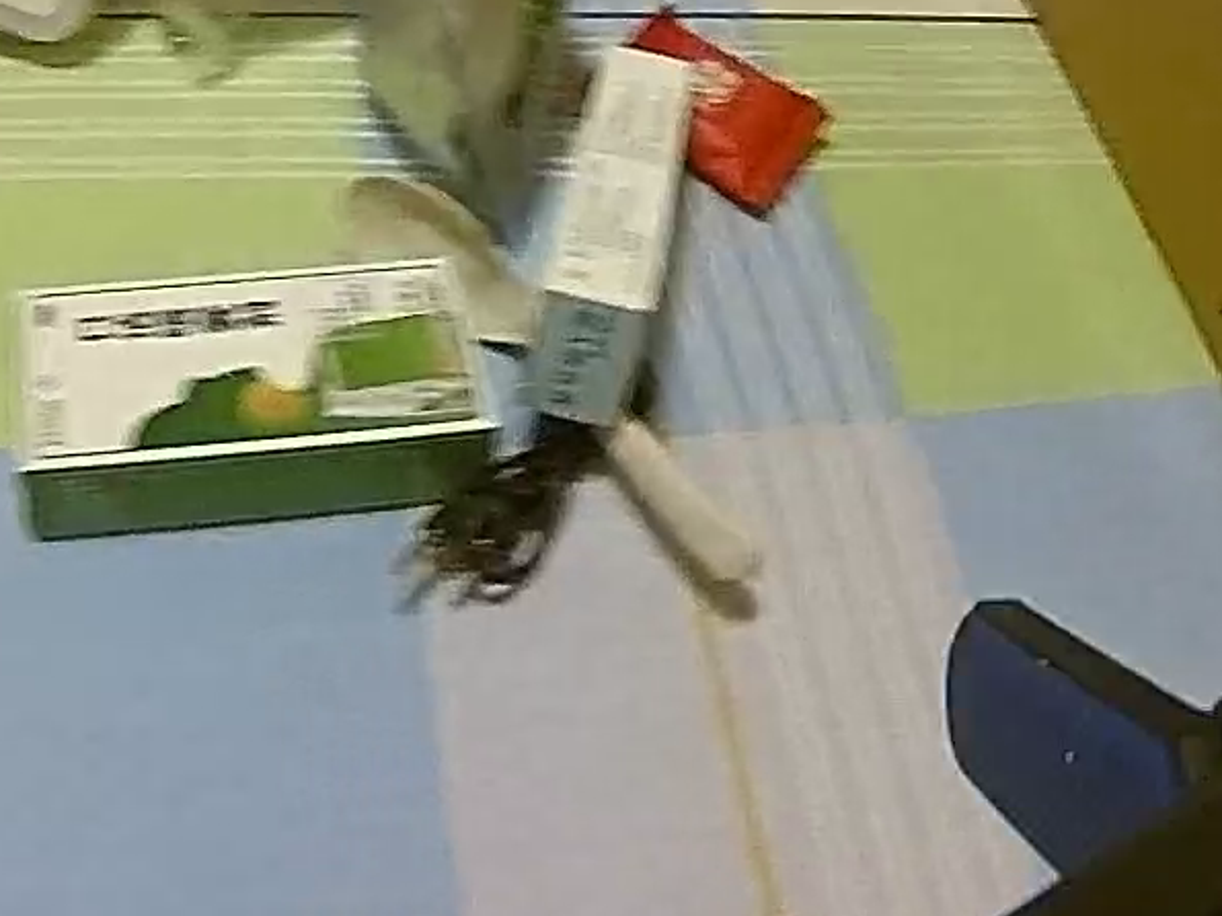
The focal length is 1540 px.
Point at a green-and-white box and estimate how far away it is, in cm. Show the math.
Location: (278, 393)
Opposite edges: (19, 416), (477, 378)
Size in the image = sqrt((477 - 19)^2 + (416 - 378)^2) = 460 px
Actual size ≈ 11.2 cm
Depth = focal length * actual size / size in the image = 1540 * 11.2 / 460 = 37.5 cm
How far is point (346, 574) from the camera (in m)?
0.371
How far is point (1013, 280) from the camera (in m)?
0.465
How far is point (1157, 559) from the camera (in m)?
0.399
